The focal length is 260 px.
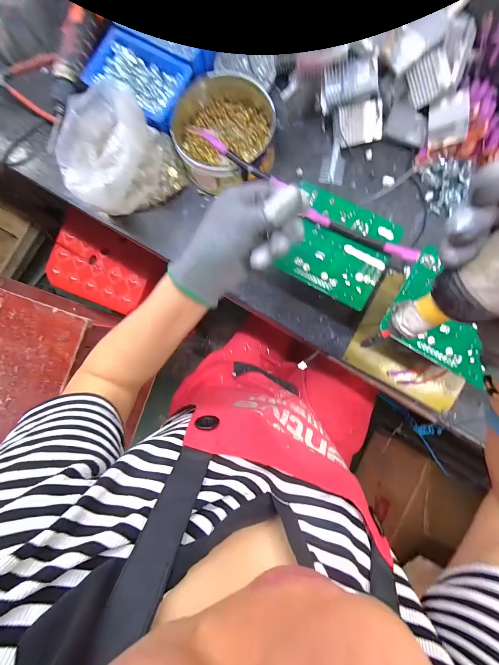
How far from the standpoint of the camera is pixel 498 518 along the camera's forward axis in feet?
0.793

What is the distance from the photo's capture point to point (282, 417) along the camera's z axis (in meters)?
0.322

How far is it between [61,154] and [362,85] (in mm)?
426

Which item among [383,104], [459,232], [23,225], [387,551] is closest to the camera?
[459,232]

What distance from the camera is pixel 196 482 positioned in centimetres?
20.5

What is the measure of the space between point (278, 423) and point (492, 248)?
0.256 meters

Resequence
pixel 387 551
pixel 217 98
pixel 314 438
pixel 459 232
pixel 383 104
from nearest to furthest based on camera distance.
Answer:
pixel 459 232
pixel 387 551
pixel 314 438
pixel 383 104
pixel 217 98

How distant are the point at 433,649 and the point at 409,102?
1.972 ft

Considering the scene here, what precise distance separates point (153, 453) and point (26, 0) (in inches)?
29.84

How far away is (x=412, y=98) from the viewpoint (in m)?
0.377

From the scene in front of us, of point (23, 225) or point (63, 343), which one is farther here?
point (23, 225)

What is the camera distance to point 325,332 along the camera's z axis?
40.2 cm

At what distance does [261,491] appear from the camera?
0.220 metres

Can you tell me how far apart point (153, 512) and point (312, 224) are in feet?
1.134

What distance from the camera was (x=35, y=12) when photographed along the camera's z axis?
0.453m

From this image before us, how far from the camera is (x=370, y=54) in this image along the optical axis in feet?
1.125

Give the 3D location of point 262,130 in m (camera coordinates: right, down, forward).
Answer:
(0.022, -0.322, 0.411)

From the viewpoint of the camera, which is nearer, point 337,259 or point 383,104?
point 337,259

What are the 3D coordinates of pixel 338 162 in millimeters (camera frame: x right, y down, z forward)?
(128, -246, 374)

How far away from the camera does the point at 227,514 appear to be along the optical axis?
20.2cm

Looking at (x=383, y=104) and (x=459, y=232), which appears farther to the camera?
(x=383, y=104)

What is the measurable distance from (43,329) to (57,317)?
31 mm

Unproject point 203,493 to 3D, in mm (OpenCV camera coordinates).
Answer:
(-36, 125, 201)
